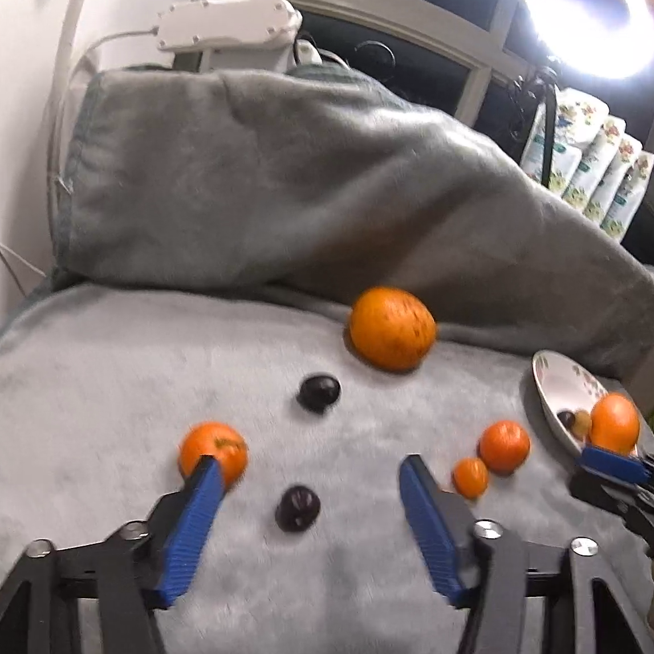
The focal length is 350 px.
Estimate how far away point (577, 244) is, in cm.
28.4
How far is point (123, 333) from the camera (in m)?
0.240
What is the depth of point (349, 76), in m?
0.197
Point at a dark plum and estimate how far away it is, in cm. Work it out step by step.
Position in the image: (297, 508)
Opposite edges: (279, 501), (316, 520)
Span in the image = sqrt((316 - 279)**2 + (520 - 501)**2) = 42 px
True span ~ 2.1 cm
Depth = focal length * true span / span in the image = 350 * 2.1 / 42 = 17.5 cm
